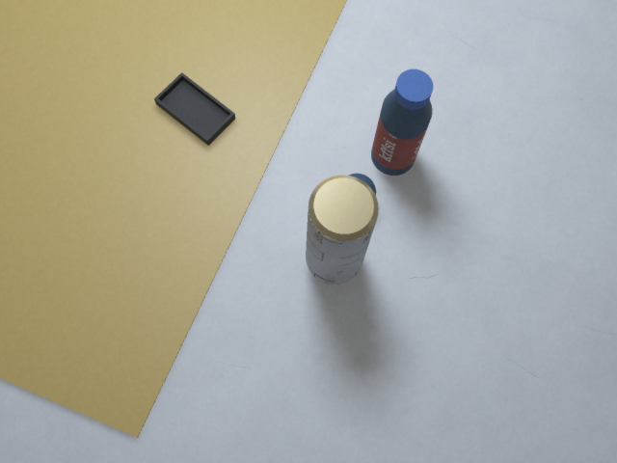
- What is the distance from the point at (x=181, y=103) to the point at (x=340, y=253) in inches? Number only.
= 10.0
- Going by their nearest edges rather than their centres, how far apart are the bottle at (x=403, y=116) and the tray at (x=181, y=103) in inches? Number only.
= 5.4
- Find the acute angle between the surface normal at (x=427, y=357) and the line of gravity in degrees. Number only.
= 0
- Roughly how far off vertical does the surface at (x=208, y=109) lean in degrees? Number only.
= 90
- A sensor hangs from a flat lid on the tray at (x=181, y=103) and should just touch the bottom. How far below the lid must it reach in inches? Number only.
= 0.3
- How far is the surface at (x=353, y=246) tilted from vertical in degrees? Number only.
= 0
